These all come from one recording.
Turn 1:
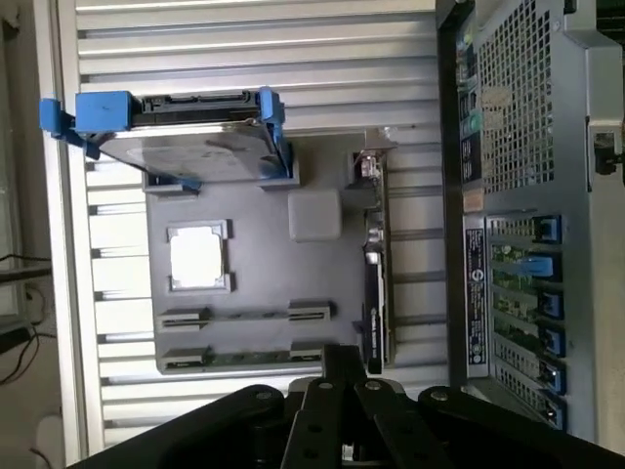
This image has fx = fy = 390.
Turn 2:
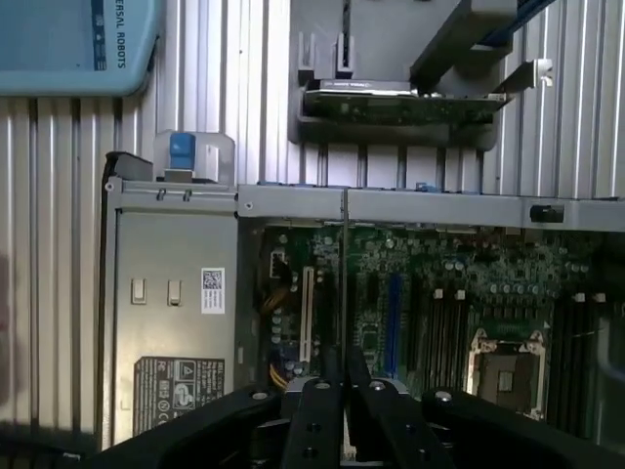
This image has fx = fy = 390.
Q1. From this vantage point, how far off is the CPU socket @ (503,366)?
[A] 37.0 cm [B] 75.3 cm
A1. A

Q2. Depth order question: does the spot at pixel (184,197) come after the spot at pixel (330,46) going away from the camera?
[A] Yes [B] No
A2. B

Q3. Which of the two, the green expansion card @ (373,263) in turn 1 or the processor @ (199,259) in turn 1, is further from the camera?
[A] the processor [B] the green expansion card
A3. A

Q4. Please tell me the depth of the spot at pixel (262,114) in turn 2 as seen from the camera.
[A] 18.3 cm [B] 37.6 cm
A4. B

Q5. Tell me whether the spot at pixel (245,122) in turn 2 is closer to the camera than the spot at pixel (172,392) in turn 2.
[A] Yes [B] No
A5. B

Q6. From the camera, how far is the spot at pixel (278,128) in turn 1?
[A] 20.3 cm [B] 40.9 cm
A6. A

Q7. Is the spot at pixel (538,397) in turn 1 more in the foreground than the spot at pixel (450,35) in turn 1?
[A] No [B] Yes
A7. B

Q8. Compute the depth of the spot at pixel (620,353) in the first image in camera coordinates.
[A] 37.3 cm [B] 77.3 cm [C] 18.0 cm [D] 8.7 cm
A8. C

